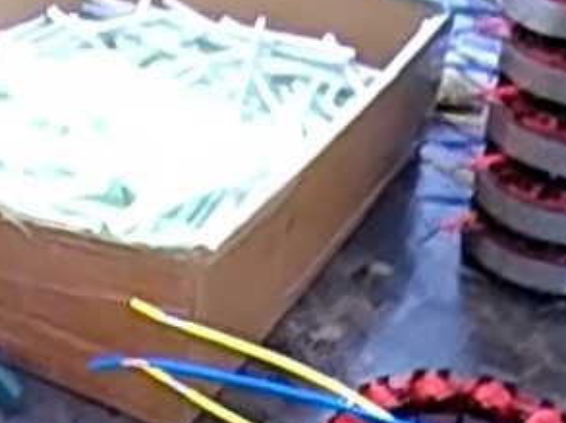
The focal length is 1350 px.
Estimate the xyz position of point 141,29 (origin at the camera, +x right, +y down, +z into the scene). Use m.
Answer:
(-0.082, -0.105, 0.787)

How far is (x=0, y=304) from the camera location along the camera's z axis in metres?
0.546

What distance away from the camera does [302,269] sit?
0.630 meters

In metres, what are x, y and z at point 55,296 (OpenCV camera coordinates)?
(-0.090, 0.033, 0.529)

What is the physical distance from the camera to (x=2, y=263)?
1.750ft

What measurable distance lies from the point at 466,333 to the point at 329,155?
116 mm

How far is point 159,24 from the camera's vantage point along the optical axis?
79.5 cm

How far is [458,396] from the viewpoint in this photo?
0.443 m

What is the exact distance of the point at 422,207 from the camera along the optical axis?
730 mm

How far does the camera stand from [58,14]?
76.1 centimetres

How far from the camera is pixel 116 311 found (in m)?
0.518

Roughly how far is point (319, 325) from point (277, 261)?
2.25 inches

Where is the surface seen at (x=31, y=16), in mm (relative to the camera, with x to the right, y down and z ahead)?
(-139, -109, 751)

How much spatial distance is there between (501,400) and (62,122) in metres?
0.253

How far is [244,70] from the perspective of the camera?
0.751m
